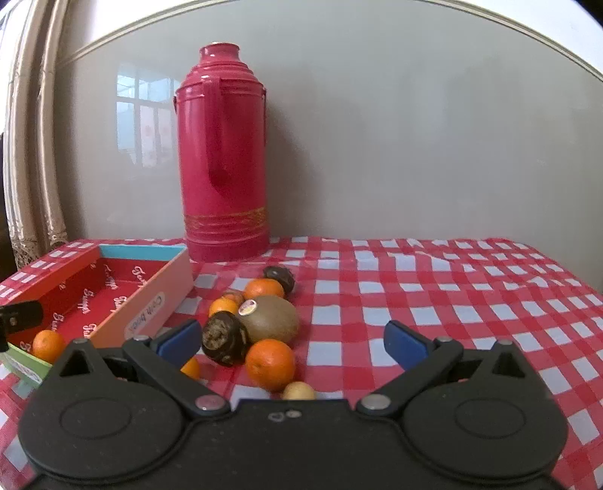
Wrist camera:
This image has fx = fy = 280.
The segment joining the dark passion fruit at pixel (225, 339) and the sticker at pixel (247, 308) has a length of 4 cm.
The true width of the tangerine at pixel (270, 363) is 4 cm.
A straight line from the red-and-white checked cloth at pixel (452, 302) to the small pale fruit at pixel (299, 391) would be 24 cm long.
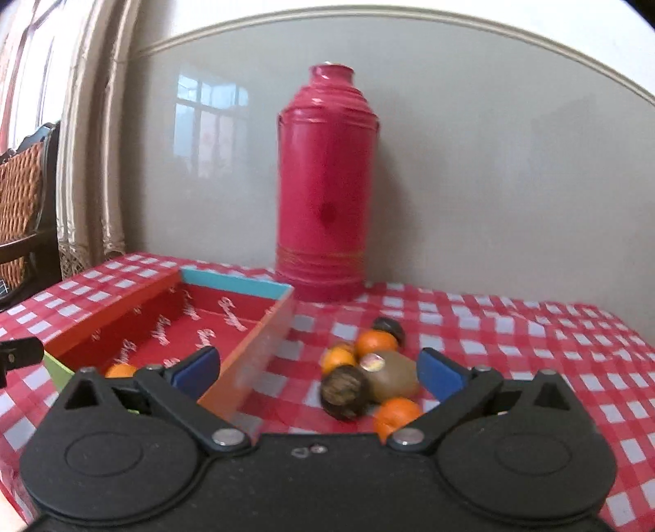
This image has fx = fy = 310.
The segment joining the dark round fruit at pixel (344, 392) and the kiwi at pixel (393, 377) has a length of 4 cm.
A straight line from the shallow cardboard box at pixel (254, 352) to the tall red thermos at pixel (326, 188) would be 22 cm long.
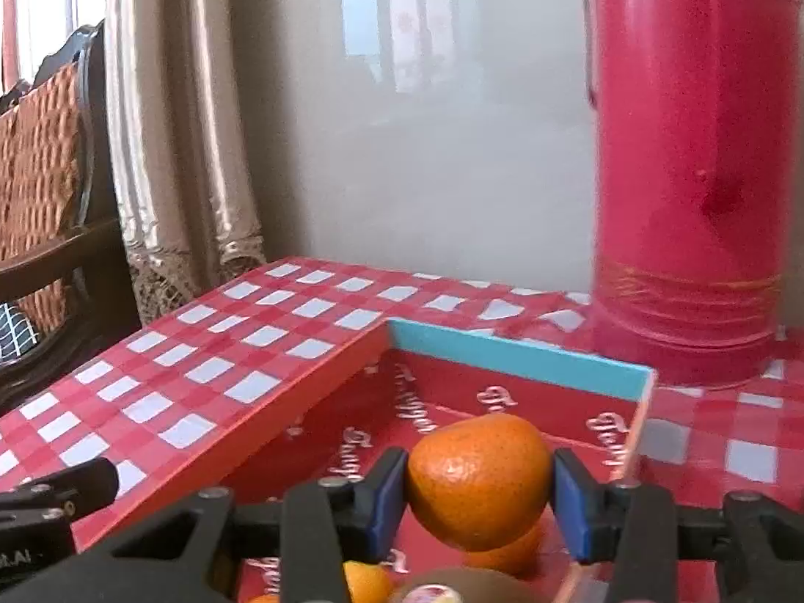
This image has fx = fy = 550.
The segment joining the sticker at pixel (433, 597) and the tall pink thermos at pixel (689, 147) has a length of 27 cm.
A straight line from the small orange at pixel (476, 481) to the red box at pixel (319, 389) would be 19 cm long.
